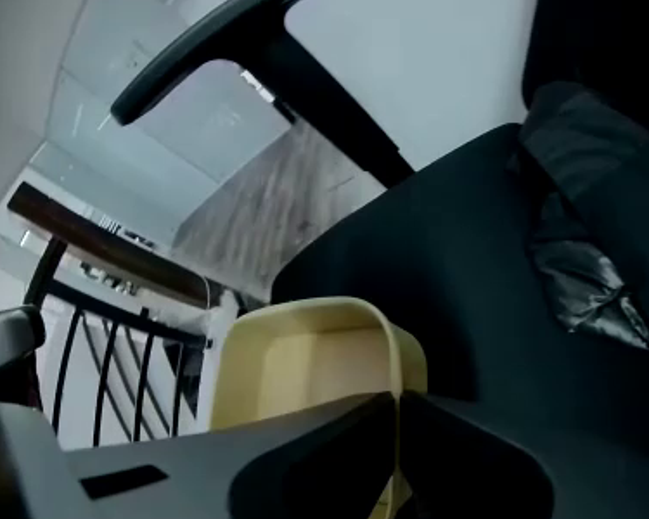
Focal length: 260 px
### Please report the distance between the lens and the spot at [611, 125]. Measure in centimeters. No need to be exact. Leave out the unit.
12

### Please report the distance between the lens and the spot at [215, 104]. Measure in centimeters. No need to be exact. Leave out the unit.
242

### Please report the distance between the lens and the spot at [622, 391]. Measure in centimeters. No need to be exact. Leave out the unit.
10

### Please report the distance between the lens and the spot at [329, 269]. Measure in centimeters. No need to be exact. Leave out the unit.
32

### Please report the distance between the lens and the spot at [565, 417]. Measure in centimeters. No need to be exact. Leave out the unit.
12

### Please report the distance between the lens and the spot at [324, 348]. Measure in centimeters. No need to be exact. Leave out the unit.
17

